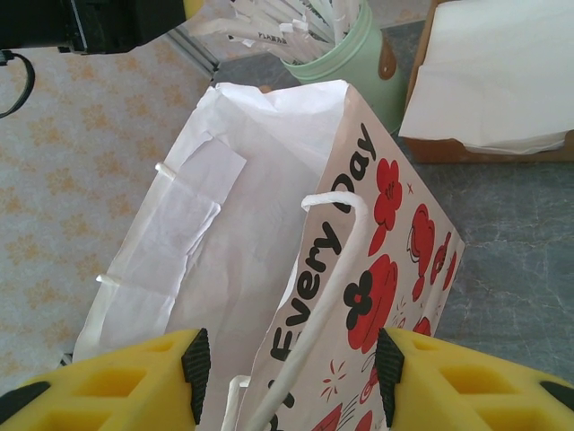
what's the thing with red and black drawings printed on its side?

it's an open paper bag with a white twisted handle.

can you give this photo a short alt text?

a gripper's yellow and black fingers reach toward an open paper bag, with a container of wrapped sticks and a stack of white paper behind it.

From where this photo was taken, how far away is the spot at [348, 308]? A rough figure will do.

18 cm

The spot at [69, 383] — depth? A rough figure will do.

6 cm

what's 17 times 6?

it's 102

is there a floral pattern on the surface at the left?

yes, there is

Between the pale mint cup at pixel [354, 57] and the spot at [310, 180], what's closest to the camera?

The spot at [310, 180]

